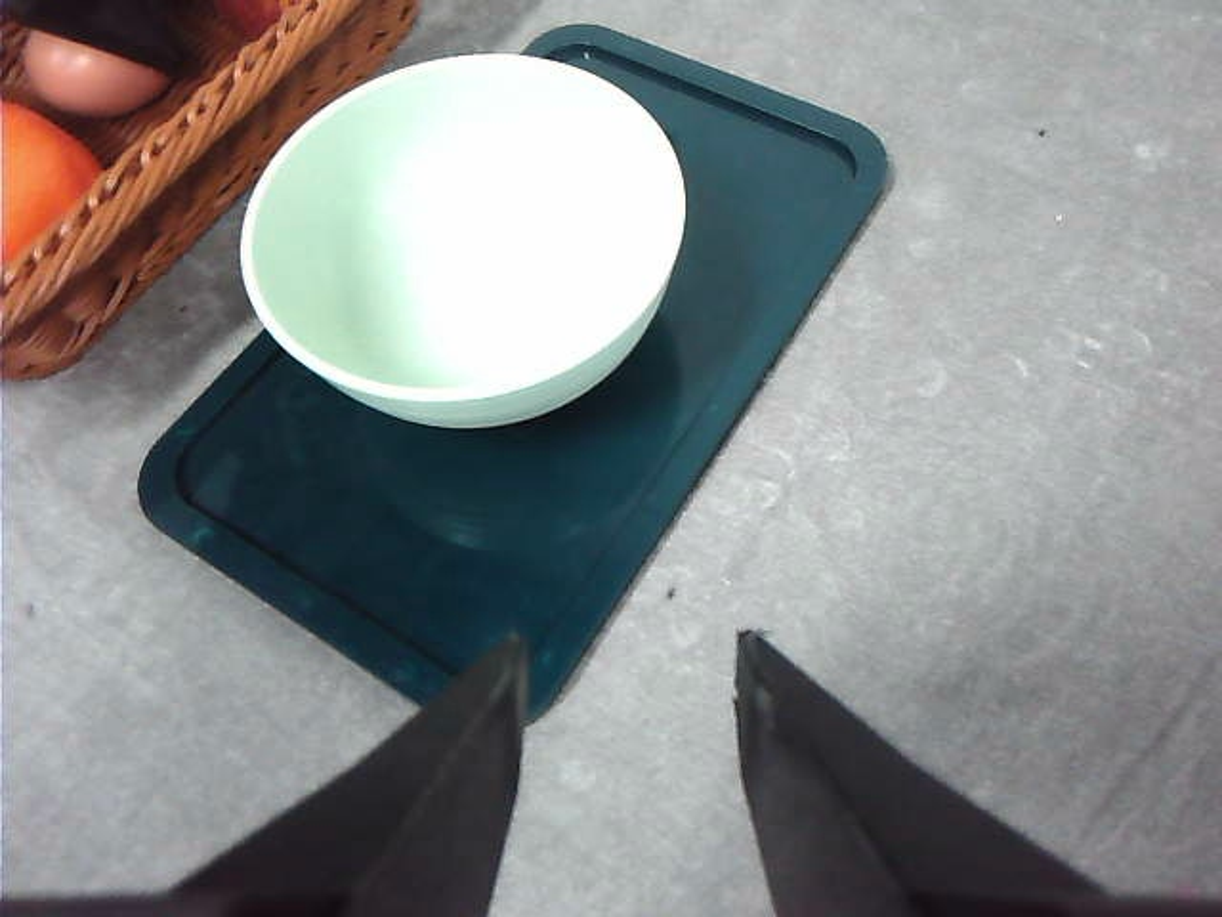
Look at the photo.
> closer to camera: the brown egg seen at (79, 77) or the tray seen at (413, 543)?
tray
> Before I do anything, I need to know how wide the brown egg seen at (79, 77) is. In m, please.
0.026
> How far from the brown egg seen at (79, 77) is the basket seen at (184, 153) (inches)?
3.5
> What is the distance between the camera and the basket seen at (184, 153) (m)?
0.290
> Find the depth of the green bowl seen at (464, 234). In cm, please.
31.6
